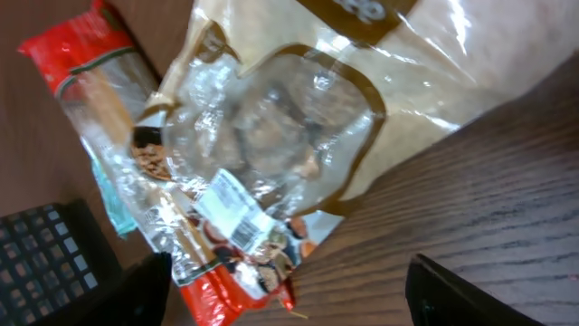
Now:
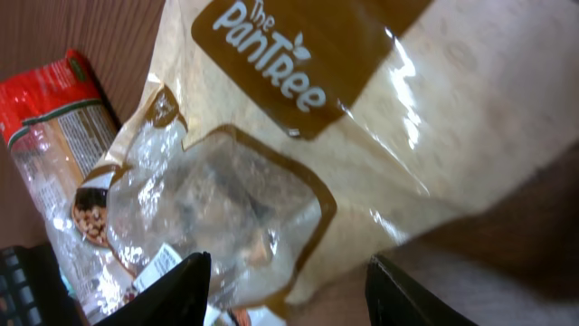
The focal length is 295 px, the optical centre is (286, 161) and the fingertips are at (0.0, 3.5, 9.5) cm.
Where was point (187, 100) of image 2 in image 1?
[241, 30]
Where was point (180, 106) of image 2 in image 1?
[229, 39]
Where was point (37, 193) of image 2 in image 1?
[92, 137]
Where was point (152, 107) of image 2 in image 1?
[200, 43]
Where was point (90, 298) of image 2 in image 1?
[152, 225]
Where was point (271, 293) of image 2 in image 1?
[325, 198]
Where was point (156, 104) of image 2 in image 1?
[204, 40]
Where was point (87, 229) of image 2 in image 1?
[144, 164]
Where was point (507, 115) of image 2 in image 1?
[553, 8]
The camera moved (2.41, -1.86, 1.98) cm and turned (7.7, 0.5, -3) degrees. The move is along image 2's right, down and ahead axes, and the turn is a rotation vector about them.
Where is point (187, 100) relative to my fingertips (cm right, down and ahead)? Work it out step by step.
In image 1: (241, 30)
Lens distortion: small
With the camera's turn undone = (241, 30) rotated by (-7.7, -0.5, 3) degrees = (246, 73)
Shift in x = 246 - 187 = 59 px
Pixels from centre = 246 - 286 = -40 px
Depth = (focal length * move right - pixels from centre * move ahead) / shift = (295 * 2.41 - (-40) * 1.98) / 59 = (710.95 - (-79.2)) / 59 = 790.15 / 59 = 13.4 cm
Right of the camera = (x - centre x) * depth / focal length = (187 - 286) * 13.4 / 295 = -4.5 cm
Down from the camera = (y - centre y) * depth / focal length = (100 - 161) * 13.4 / 295 = -2.8 cm
From the fingertips = (right, down, depth) - fingertips = (-4.5, -2.8, 13.4) - (0.0, 3.5, 9.5) = (-4.5, -6.3, 3.9) cm
Between the fingers? no
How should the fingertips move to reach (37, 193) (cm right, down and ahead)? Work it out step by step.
In image 1: (92, 137)
Lens distortion: small
With the camera's turn undone = (92, 137) rotated by (-7.7, -0.5, 3) degrees = (90, 166)
Shift in x = 90 - 37 = 53 px
Pixels from centre = 90 - 286 = -196 px
Depth = (focal length * move right - pixels from centre * move ahead) / shift = (295 * 2.41 - (-196) * 1.98) / 53 = (710.95 - (-388.08)) / 53 = 1099.03 / 53 = 20.7 cm
Right of the camera: about -17.7 cm
Down from the camera: about 2.3 cm
From the fingertips = (right, down, depth) - fingertips = (-17.7, 2.3, 20.7) - (0.0, 3.5, 9.5) = (-17.7, -1.2, 11.2) cm
Between the fingers? no
